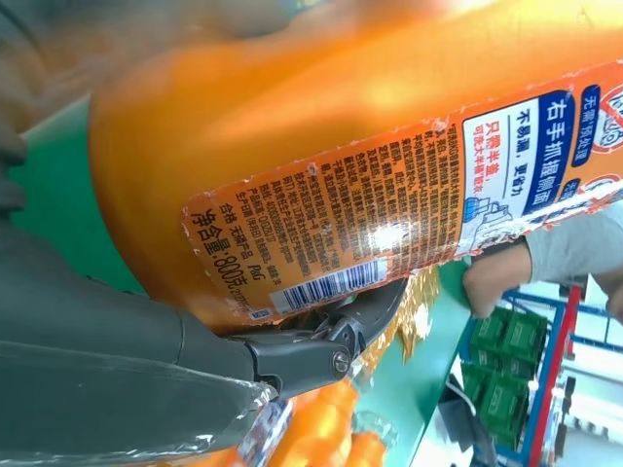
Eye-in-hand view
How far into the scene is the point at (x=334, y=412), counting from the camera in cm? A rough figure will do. 40 centimeters
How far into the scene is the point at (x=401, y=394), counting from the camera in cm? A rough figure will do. 67 centimeters
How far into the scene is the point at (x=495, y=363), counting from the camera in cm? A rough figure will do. 264 centimeters
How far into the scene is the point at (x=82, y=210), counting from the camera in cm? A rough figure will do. 24 centimeters
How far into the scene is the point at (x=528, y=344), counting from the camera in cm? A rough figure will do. 258 centimeters
